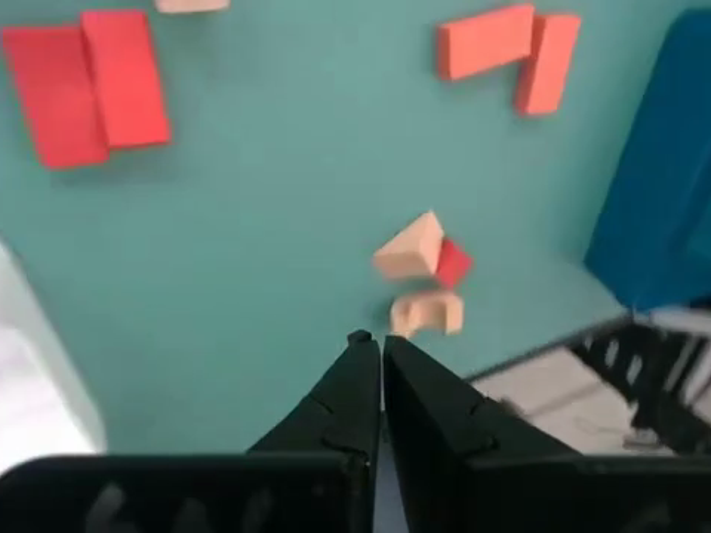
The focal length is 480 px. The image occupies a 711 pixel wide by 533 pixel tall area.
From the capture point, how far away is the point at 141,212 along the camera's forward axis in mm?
267

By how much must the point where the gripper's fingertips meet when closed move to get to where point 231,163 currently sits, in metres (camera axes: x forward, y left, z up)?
(0.165, 0.078, 0.080)

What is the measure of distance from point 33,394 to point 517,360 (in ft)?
1.46

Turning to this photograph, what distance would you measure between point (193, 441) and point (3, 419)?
0.442 ft

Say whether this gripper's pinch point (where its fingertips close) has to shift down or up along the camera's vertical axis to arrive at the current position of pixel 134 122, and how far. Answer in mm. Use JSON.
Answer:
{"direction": "up", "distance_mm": 89}

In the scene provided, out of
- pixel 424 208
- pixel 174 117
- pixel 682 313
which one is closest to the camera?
pixel 174 117

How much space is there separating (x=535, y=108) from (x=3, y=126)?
0.31m

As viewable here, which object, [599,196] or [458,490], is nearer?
[458,490]

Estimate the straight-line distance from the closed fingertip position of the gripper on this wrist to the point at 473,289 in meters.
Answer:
0.33

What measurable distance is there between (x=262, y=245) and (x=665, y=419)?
2.343 feet

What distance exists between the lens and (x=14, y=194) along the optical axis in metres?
0.23

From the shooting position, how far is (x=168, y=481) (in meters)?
0.03

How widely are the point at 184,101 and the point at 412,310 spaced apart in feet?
0.74

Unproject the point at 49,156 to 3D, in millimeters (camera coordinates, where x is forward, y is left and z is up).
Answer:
(220, 145, 52)

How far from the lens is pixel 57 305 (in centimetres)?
27.4

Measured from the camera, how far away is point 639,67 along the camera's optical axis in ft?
1.23

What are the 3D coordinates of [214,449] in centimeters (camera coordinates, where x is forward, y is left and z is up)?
(39.5, 11.9, -15.3)

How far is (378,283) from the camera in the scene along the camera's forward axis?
1.228ft

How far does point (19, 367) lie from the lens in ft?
0.92

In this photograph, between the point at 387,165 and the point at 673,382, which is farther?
the point at 673,382

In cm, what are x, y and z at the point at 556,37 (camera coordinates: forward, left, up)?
(31.0, -12.8, 14.6)

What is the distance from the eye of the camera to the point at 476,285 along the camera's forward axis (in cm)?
42.7

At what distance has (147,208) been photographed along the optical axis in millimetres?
268

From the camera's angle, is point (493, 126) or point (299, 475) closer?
point (299, 475)

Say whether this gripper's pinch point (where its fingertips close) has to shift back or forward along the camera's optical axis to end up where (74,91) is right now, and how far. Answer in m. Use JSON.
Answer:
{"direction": "forward", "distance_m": 0.102}

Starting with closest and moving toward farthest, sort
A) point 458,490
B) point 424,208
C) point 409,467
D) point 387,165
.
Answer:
point 458,490 < point 409,467 < point 387,165 < point 424,208

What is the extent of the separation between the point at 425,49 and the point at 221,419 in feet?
1.01
